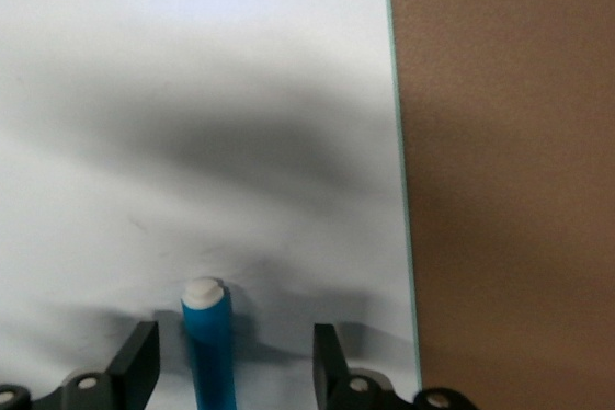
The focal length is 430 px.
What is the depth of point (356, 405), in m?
0.106
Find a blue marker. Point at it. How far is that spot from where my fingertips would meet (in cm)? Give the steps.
Where the fingertips would meet: pixel (238, 345), depth ≈ 16.4 cm
Blue marker: pixel (204, 299), depth ≈ 15.0 cm
Ahead = object depth - fingertip depth = 15.0 - 16.4 = -1.4 cm
Right of the fingertips ≈ -1.1 cm
Down from the fingertips ≈ -2.1 cm
Straight-line distance = √(ahead² + right² + down²) = √((-1.4)² + (-1.1)² + (-2.1)²) = 2.8 cm
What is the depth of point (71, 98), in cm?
14.7
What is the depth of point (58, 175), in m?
0.154
